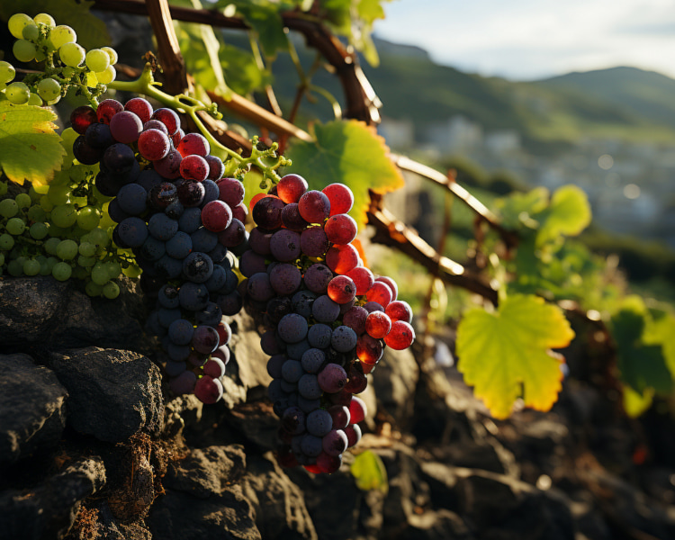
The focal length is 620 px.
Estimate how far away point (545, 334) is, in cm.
51.2
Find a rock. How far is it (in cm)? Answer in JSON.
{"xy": [110, 391], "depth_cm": 30.8}
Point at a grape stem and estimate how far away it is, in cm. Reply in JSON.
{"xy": [193, 111], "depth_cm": 33.1}
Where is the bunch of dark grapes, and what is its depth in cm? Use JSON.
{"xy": [171, 229], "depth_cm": 29.6}
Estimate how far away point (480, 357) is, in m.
0.519
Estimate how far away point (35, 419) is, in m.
0.276
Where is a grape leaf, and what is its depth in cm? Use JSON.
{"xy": [514, 353], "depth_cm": 51.9}
